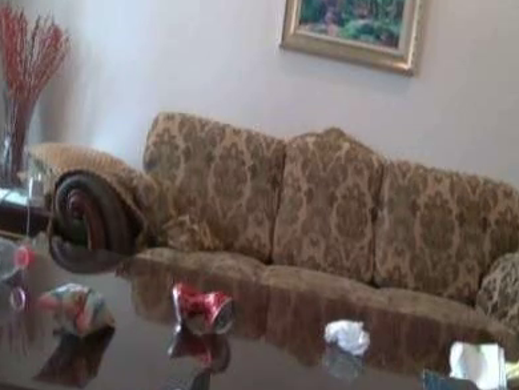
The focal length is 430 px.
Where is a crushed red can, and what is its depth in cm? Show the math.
Pixel: (206, 313)
Endpoints: (174, 305), (234, 319)
Size in the image = √((234 - 174)² + (319 - 305)²) = 62 px
Physical size ≈ 10.6 cm
Distance = focal length × physical size / size in the image = 430 × 10.6 / 62 = 73.5 cm
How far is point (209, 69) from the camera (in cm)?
256.3
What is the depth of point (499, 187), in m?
2.237
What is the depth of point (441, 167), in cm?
252.1
